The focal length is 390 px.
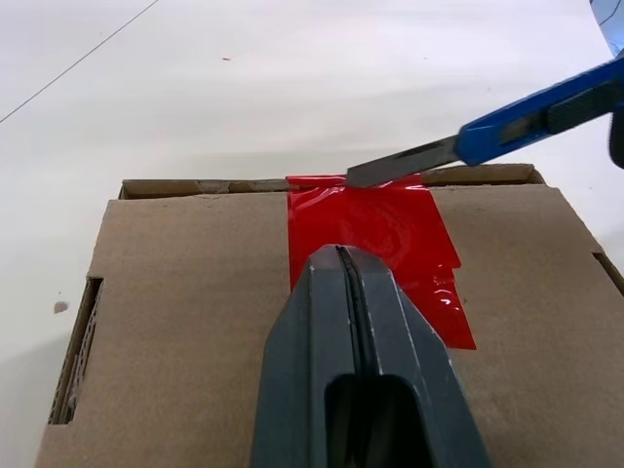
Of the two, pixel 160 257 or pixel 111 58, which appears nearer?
pixel 160 257

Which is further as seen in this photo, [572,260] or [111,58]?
[111,58]

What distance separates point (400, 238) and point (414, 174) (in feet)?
0.090

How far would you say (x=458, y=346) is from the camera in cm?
9.5

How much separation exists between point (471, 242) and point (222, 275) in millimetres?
74

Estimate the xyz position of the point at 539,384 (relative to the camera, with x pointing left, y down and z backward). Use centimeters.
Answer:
(-5.4, 3.5, -9.0)

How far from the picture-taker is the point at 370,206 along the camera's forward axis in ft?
0.401

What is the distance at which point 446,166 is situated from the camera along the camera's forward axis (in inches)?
5.51

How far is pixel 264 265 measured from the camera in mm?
105

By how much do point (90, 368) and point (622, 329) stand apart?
0.132m

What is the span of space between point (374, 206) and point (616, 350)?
7.3 cm

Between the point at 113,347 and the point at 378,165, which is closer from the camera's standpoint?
the point at 113,347

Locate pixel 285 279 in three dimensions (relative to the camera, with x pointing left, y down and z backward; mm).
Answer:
(7, 12, -102)

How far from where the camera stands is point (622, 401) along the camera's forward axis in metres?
0.087

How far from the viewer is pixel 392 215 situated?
0.120 metres

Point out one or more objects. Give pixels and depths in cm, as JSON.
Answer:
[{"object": "red tape", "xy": [374, 235], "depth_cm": 11.5}]

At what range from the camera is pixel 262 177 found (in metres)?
0.195

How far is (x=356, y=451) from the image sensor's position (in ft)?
0.205
